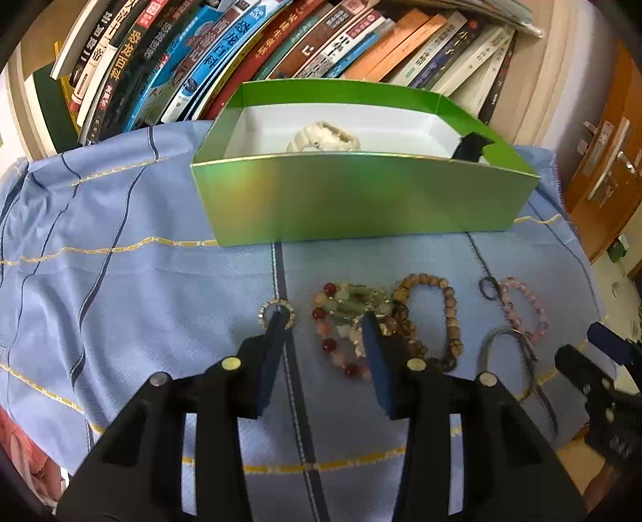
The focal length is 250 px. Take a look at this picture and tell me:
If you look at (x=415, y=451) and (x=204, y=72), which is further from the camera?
(x=204, y=72)

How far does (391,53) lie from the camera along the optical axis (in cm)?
23.4

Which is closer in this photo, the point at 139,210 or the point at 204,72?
the point at 139,210

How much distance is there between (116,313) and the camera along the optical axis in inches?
5.22

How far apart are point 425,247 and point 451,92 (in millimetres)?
268

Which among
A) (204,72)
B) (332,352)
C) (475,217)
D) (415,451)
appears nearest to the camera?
(415,451)

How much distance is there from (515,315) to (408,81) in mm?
319

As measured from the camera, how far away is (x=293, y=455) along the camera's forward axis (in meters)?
0.097

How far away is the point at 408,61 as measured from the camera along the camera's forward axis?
24.5 centimetres

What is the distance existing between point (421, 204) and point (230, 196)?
0.420 ft

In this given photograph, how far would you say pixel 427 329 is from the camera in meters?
0.146

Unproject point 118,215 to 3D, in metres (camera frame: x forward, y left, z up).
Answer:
(0.196, 0.218, 0.043)

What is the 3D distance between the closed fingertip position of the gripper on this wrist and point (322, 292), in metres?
0.030

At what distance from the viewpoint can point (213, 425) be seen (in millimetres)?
49

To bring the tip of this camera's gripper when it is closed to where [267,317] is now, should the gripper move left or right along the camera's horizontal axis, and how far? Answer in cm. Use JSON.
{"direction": "left", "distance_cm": 3.3}

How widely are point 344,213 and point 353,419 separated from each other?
12.7 cm

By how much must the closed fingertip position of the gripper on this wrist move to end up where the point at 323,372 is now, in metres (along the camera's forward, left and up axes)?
(-0.002, -0.001, -0.031)

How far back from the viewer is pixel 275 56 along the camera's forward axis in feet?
0.754

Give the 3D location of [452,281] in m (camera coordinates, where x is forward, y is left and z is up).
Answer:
(0.168, -0.099, -0.020)

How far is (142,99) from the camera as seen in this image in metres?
0.212

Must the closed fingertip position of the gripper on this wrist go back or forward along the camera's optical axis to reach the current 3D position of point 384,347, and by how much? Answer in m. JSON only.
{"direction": "back", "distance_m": 0.043}

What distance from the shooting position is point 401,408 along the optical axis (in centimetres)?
6.3

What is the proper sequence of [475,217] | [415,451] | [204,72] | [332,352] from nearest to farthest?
1. [415,451]
2. [332,352]
3. [475,217]
4. [204,72]

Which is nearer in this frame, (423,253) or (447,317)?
(447,317)

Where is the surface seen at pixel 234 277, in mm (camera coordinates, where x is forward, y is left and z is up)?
(161, 59, -15)

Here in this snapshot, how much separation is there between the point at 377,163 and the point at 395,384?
113 mm

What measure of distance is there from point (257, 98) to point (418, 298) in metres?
0.286
